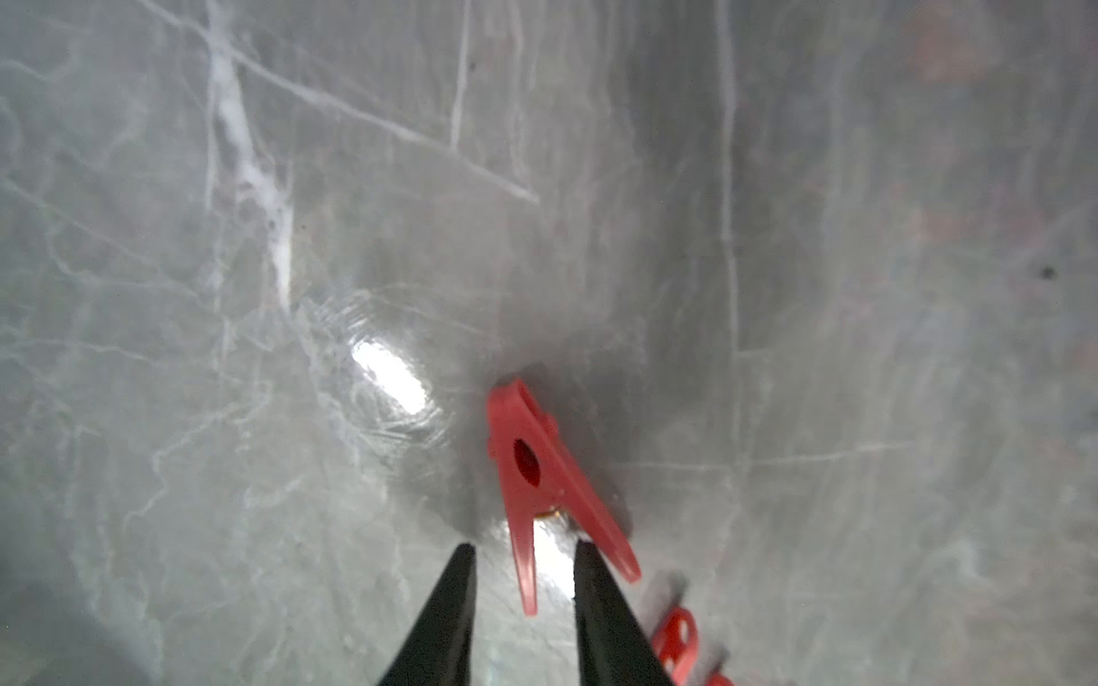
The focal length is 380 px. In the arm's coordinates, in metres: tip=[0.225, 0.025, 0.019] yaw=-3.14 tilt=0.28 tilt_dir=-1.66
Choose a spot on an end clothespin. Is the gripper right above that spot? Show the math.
End clothespin: at (534, 463)
Spot straight below the gripper: (531, 551)
Error right in the picture ~ 0.000 m
Error up in the picture ~ 0.024 m
Picture right, in the arm's axes = (cos(yaw), sin(yaw)) = (cos(-3.14), sin(-3.14)) = (-1.000, -0.002)
Picture up, in the arm's axes = (-sin(yaw), cos(yaw)) = (0.002, -1.000)
Move = error right * picture right + error up * picture up = 0.000 * (-1.000, -0.002) + 0.024 * (0.002, -1.000) = (0.000, -0.024) m
Target = tip + move = (0.225, 0.025) + (0.000, -0.024) = (0.225, 0.001) m
Distance to move = sqrt(0.000**2 + (-0.024)**2) = 0.024 m
Lined up (within 0.02 m)? 0.024 >= 0.02, so no
